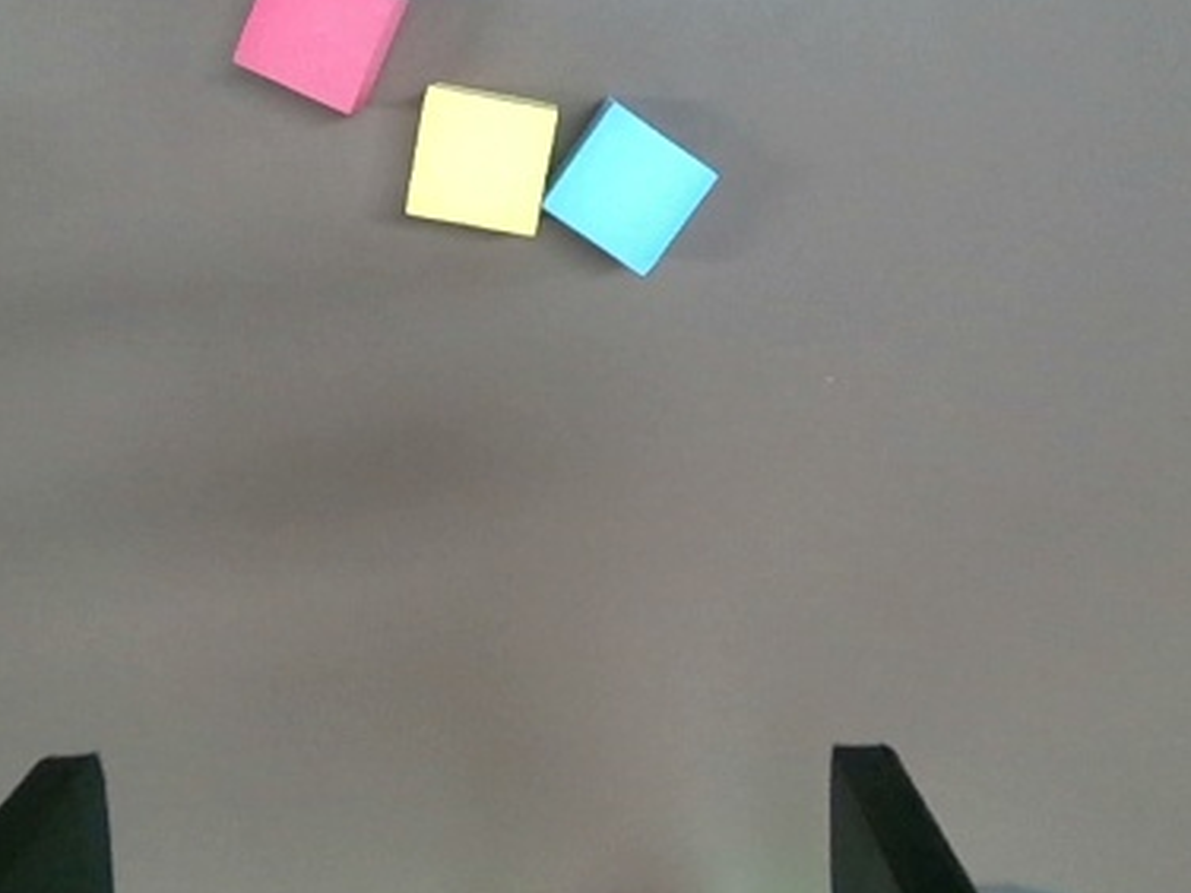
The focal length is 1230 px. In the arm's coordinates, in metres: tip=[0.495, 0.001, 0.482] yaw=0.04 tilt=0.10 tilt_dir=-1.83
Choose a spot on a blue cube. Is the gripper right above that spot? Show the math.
Blue cube: at (631, 185)
Where the gripper would land: (550, 241)
Offset right in the picture: about 0.039 m
Offset up in the picture: about 0.034 m
Picture right, in the arm's axes = (cos(yaw), sin(yaw)) = (cos(0.04), sin(0.04)) = (0.999, 0.040)
Picture up, in the arm's axes = (-sin(yaw), cos(yaw)) = (-0.040, 0.999)
Move = offset right * picture right + offset up * picture up = 0.039 * (0.999, 0.040) + 0.034 * (-0.040, 0.999) = (0.038, 0.036) m
New position = tip + move = (0.495, 0.001) + (0.038, 0.036) = (0.533, 0.037) m
Distance to move = sqrt(0.038^2 + 0.036^2) = 0.052 m
Lined up (within 0.02 m)? 0.052 >= 0.02, so no
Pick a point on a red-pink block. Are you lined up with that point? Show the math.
Red-pink block: at (324, 20)
Where the gripper would land: (550, 241)
Offset right in the picture: about -0.100 m
Offset up in the picture: about 0.112 m
Picture right, in the arm's axes = (cos(yaw), sin(yaw)) = (cos(0.04), sin(0.04)) = (0.999, 0.040)
Picture up, in the arm's axes = (-sin(yaw), cos(yaw)) = (-0.040, 0.999)
Move = offset right * picture right + offset up * picture up = -0.100 * (0.999, 0.040) + 0.112 * (-0.040, 0.999) = (-0.104, 0.108) m
New position = tip + move = (0.495, 0.001) + (-0.104, 0.108) = (0.391, 0.109) m
Distance to move = sqrt((-0.104)^2 + 0.108^2) = 0.150 m
Lined up (within 0.02 m)? 0.150 >= 0.02, so no
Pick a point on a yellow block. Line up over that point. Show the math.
Yellow block: at (486, 144)
Where the gripper would land: (550, 241)
Offset right in the picture: about -0.028 m
Offset up in the picture: about 0.055 m
Picture right, in the arm's axes = (cos(yaw), sin(yaw)) = (cos(0.04), sin(0.04)) = (0.999, 0.040)
Picture up, in the arm's axes = (-sin(yaw), cos(yaw)) = (-0.040, 0.999)
Move = offset right * picture right + offset up * picture up = -0.028 * (0.999, 0.040) + 0.055 * (-0.040, 0.999) = (-0.030, 0.054) m
New position = tip + move = (0.495, 0.001) + (-0.030, 0.054) = (0.465, 0.055) m
Distance to move = sqrt((-0.030)^2 + 0.054^2) = 0.062 m
Lined up before the move (within 0.02 m)? 0.062 >= 0.02, so no
